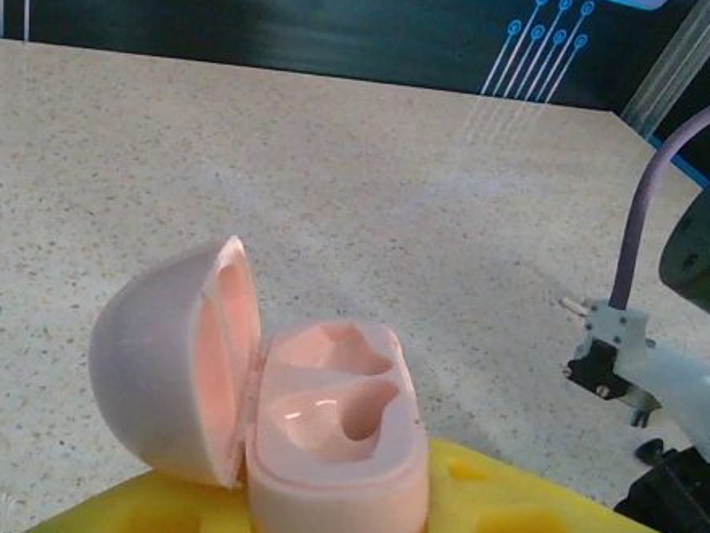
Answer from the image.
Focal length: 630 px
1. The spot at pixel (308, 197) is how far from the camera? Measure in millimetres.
Roughly 478 mm.
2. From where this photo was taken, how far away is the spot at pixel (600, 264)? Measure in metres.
The camera is 0.556 m from the spot at pixel (600, 264).
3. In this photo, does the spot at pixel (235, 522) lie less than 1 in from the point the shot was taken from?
no
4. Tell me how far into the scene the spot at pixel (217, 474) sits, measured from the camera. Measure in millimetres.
It's 67 mm away.
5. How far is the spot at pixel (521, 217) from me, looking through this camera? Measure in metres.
0.569 m, roughly.
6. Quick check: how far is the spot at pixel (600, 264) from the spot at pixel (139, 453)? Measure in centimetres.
My estimate is 54.5 cm.
